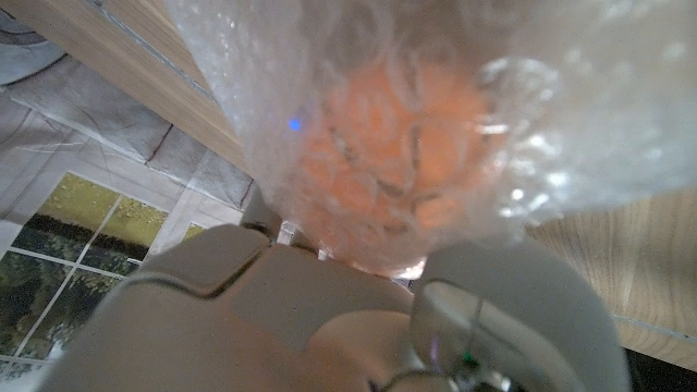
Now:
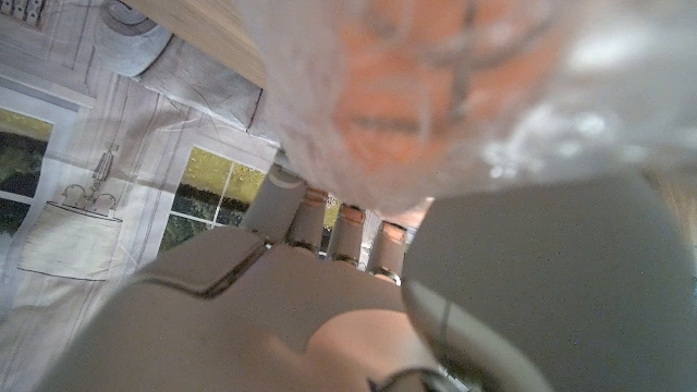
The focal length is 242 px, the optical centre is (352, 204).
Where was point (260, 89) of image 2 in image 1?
[170, 124]
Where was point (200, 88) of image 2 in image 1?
[93, 112]
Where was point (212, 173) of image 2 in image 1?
[89, 205]
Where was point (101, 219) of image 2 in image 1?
out of view
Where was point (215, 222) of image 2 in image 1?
[78, 264]
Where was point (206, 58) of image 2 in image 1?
[107, 84]
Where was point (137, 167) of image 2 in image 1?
out of view
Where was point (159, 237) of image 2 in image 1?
out of view
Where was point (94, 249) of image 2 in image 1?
out of view
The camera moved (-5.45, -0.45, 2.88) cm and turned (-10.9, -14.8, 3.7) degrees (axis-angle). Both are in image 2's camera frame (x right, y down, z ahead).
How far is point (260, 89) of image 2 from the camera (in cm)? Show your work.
In image 1: (170, 124)
Lens distortion: small, but non-square pixels can throw off triangulation
Depth by eye ~ 50.0 cm
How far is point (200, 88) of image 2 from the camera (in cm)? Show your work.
In image 1: (93, 112)
Lens distortion: small, but non-square pixels can throw off triangulation
Depth by eye ~ 45.8 cm
